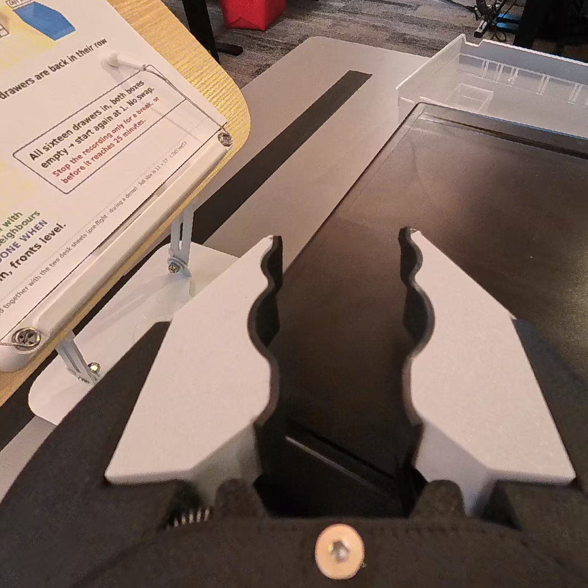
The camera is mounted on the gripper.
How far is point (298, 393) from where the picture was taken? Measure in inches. 5.7 inches
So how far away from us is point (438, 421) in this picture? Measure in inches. 2.6 inches
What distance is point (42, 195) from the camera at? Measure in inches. 9.8 inches
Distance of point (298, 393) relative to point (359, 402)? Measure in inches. 0.9 inches
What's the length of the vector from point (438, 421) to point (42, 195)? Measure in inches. 10.3 inches
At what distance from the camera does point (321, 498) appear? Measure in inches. 4.9 inches
